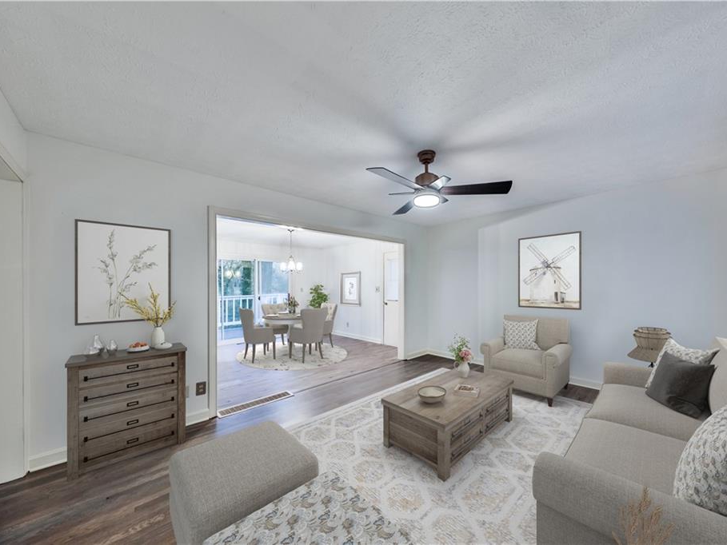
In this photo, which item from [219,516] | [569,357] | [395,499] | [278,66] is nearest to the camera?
[219,516]

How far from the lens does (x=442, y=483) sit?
6.80ft

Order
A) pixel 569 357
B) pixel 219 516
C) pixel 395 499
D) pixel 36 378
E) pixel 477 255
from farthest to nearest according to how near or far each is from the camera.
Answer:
1. pixel 477 255
2. pixel 569 357
3. pixel 36 378
4. pixel 395 499
5. pixel 219 516

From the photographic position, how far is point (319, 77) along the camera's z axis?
170 centimetres

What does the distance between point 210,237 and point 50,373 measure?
161cm

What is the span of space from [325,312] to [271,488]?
164 inches

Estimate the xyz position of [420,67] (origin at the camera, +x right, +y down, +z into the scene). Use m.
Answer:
(0.31, -1.09, 1.58)

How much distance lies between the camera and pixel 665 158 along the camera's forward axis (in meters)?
2.64

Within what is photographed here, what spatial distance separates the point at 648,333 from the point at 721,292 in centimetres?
95

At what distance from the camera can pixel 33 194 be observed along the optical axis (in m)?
2.47

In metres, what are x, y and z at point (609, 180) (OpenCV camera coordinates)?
(2.79, -1.04, 3.22)

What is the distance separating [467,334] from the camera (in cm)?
509

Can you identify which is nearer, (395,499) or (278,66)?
(278,66)

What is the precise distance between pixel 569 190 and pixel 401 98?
2.89 m

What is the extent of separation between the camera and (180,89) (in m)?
1.86

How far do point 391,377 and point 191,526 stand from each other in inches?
132

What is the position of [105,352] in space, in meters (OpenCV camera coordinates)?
(-2.13, 0.67, 2.63)

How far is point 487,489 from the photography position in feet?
6.52

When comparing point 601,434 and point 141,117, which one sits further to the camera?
point 141,117

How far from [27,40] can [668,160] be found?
464 centimetres

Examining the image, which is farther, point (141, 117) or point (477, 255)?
point (477, 255)

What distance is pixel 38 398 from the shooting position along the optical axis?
2.46 meters

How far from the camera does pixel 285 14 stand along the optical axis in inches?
51.5
